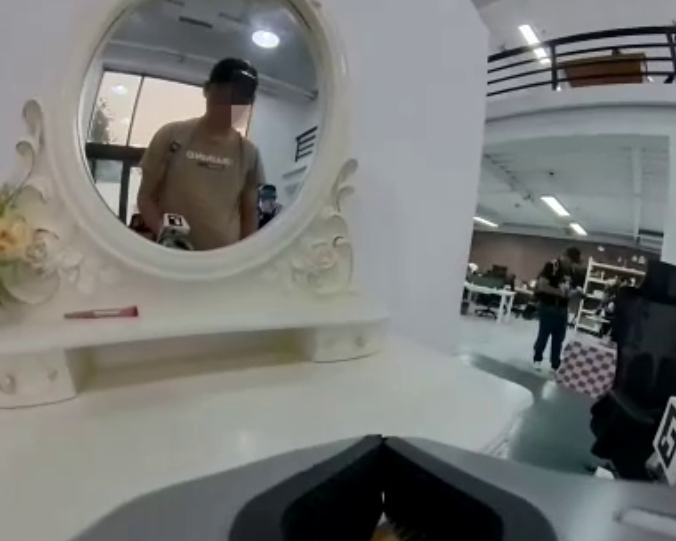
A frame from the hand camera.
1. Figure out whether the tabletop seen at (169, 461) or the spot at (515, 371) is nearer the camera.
The tabletop seen at (169, 461).
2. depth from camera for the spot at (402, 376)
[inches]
18.4 inches.
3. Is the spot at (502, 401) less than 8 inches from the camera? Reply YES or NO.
NO.
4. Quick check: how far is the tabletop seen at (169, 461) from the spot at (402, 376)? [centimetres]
39.1 centimetres.
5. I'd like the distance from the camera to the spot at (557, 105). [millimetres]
1943 millimetres.
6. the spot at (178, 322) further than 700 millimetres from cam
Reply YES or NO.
NO.
